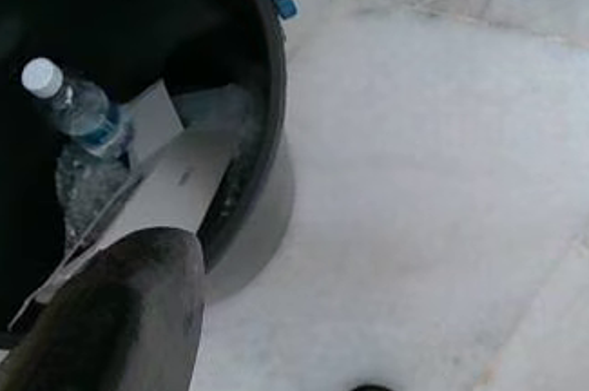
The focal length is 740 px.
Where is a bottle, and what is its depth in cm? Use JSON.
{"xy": [78, 107], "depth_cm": 61.5}
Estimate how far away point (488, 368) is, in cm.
65.0
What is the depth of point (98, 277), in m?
0.076
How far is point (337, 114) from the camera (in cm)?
70.2
